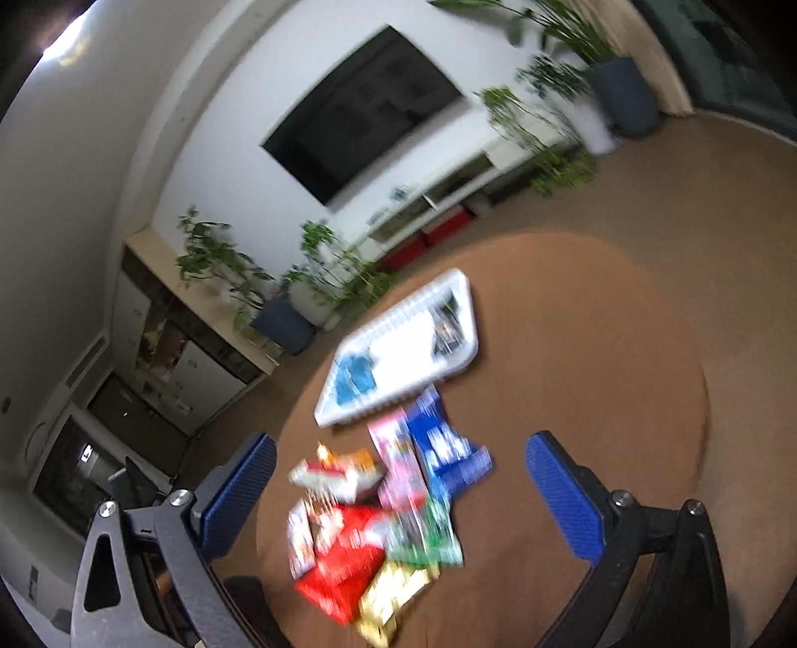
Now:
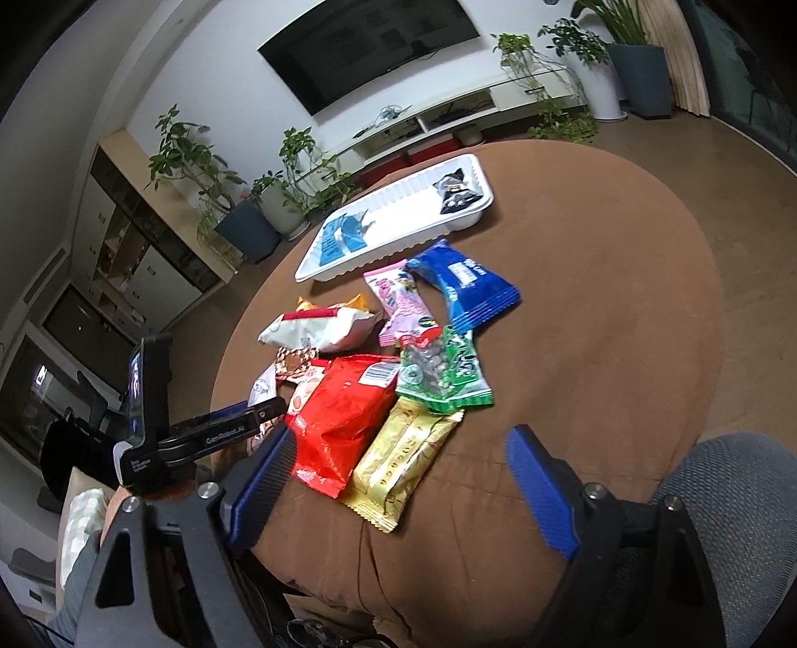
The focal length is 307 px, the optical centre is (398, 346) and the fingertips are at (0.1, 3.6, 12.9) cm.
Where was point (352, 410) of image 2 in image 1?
[358, 564]
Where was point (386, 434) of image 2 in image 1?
[384, 576]
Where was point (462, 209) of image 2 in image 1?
[449, 357]
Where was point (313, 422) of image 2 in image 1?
[331, 571]
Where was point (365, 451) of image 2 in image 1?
[370, 590]
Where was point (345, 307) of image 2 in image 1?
[352, 469]
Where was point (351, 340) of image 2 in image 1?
[359, 498]
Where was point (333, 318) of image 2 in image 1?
[344, 479]
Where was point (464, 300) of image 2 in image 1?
[440, 472]
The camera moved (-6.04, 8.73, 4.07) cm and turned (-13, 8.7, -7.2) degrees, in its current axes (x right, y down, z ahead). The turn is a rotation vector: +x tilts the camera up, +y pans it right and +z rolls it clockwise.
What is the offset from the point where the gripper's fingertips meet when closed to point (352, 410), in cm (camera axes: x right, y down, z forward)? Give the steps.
Same point in image 1: (358, 564)
Lens distortion: too large to triangulate
Depth by eye ~ 20.5 cm
Right of the camera = (x - centre x) * depth / focal length = (352 - 398) * 20.5 / 307 = -3.1 cm
Down from the camera = (y - centre y) * depth / focal length = (410 - 346) * 20.5 / 307 = 4.3 cm
From the fingertips = (right, down, depth) - fingertips = (-3.1, 4.3, 20.5) - (0.1, 3.6, 12.9) = (-3.2, 0.7, 7.6) cm
Between the fingers? no
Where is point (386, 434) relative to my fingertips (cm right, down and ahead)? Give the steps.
Same point in image 1: (384, 576)
Lens distortion: too large to triangulate
Depth by eye ~ 19.4 cm
Right of the camera = (x - centre x) * depth / focal length = (386 - 398) * 19.4 / 307 = -0.8 cm
Down from the camera = (y - centre y) * depth / focal length = (434 - 346) * 19.4 / 307 = 5.6 cm
From the fingertips = (right, down, depth) - fingertips = (-0.8, 5.6, 19.4) - (0.1, 3.6, 12.9) = (-0.9, 2.0, 6.5) cm
Between the fingers? no
